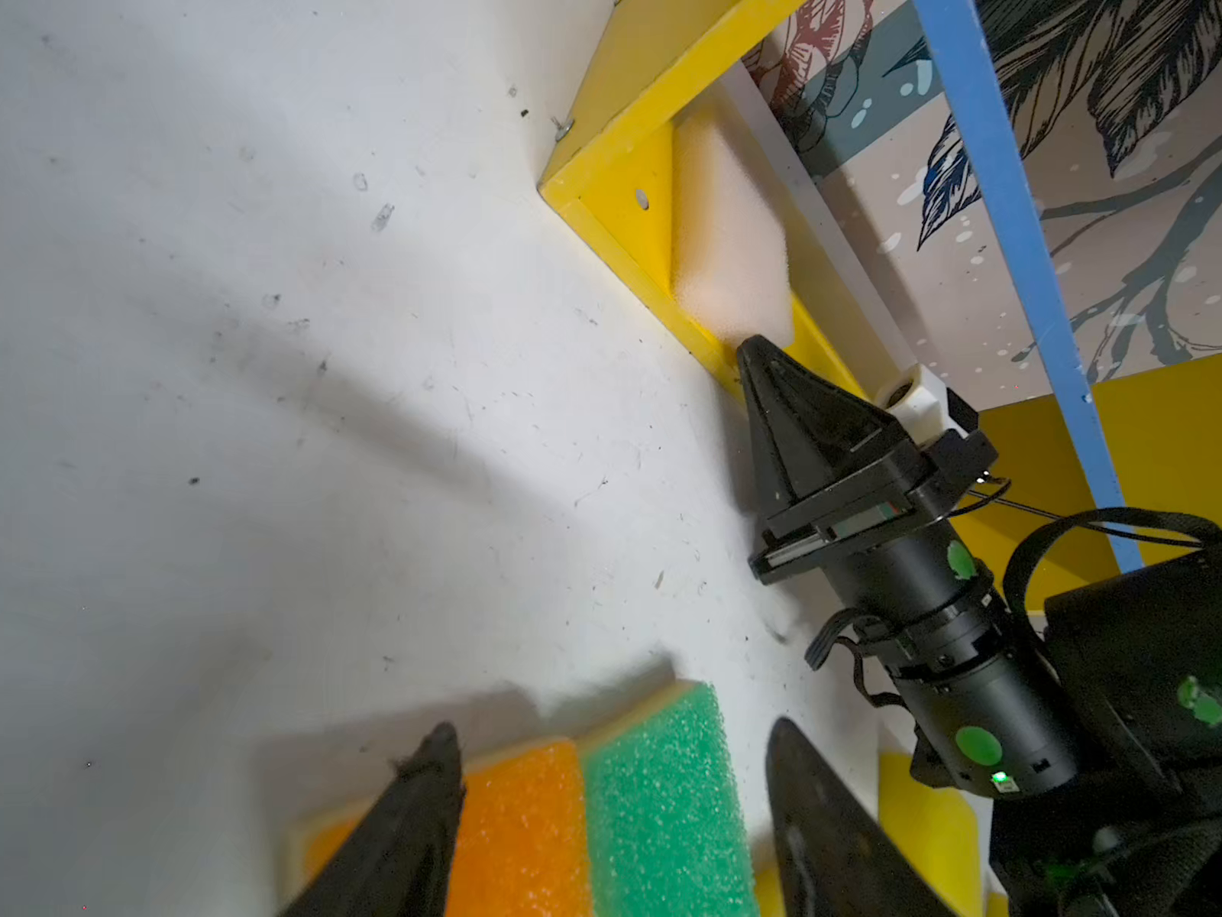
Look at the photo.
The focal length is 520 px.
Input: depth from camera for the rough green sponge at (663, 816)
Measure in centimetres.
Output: 16.6 cm
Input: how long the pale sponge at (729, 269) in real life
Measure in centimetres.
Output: 11.5 cm
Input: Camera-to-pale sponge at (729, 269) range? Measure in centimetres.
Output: 24.4 cm
